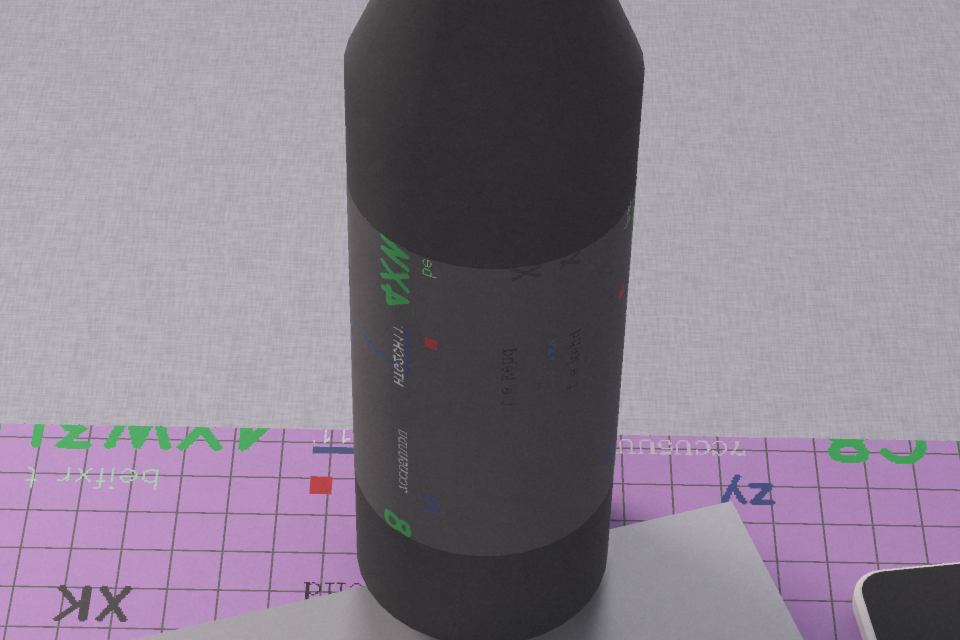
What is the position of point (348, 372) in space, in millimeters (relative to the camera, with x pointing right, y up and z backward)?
(-110, -44, -2147)

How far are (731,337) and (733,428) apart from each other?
10.7cm

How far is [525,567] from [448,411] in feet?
0.222

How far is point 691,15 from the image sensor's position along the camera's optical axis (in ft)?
8.233

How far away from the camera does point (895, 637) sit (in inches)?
29.20

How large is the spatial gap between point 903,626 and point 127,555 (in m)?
0.232

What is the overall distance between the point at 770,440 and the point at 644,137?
1580mm

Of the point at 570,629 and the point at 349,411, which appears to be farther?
the point at 349,411

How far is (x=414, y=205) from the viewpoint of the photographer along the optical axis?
636 millimetres

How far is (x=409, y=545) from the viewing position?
2.382 ft

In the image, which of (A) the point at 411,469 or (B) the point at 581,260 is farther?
(A) the point at 411,469

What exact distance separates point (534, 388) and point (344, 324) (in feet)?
4.983

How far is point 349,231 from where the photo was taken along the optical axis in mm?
675

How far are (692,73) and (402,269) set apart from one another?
1.818 metres

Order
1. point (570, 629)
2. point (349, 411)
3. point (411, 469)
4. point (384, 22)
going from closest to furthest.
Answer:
point (384, 22), point (411, 469), point (570, 629), point (349, 411)

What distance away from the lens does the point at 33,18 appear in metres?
2.490

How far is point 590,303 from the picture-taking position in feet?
2.184

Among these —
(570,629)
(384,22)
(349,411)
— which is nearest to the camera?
(384,22)

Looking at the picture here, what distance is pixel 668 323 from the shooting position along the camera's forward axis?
2.196 m

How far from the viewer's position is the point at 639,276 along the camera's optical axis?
2.238 meters

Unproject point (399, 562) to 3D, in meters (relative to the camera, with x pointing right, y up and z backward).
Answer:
(-0.023, -0.070, -0.735)

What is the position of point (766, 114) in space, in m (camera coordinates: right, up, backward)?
(0.269, 0.193, -2.401)
